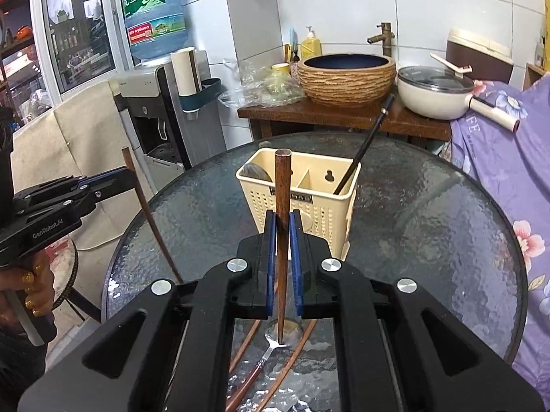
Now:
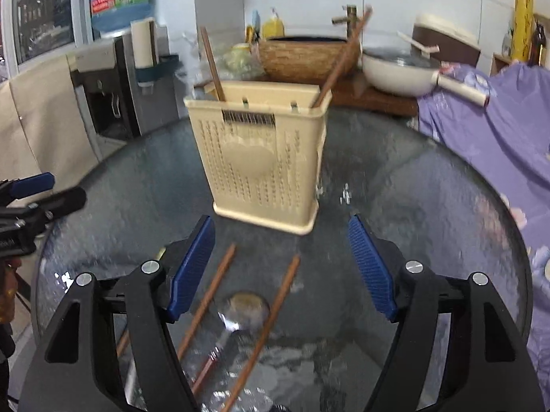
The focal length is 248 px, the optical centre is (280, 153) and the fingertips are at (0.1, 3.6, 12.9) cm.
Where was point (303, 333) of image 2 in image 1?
[328, 348]
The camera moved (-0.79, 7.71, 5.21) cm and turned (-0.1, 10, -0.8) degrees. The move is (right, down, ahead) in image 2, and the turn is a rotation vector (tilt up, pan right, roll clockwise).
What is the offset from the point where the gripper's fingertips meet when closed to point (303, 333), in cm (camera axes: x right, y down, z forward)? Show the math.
Match in image 1: (328, 348)
Lens distortion: too large to triangulate
Depth ≈ 17.9 cm
Right of the camera ≈ 2.1 cm
Down from the camera ≈ 16.3 cm
Offset = (right, down, depth) − fingertips = (2.1, 16.3, 17.9) − (0.1, 3.6, 12.9) = (2.0, 12.7, 5.0) cm
Between the fingers? no
